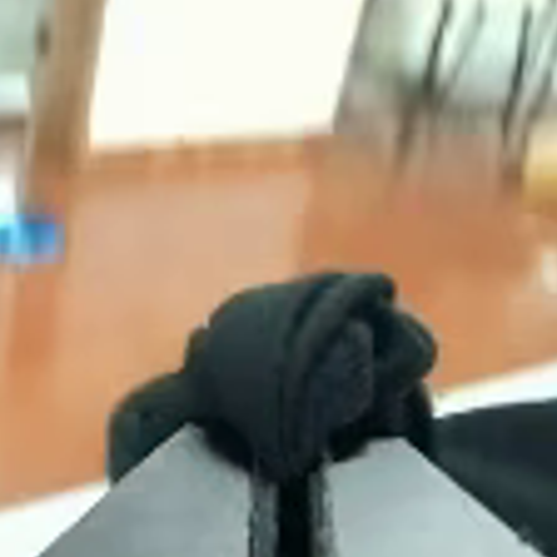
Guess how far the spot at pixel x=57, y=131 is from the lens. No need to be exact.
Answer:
Maybe 3.1 metres.
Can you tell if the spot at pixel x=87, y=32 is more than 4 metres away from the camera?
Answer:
no
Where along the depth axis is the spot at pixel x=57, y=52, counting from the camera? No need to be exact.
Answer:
Roughly 2.9 metres from the viewpoint.
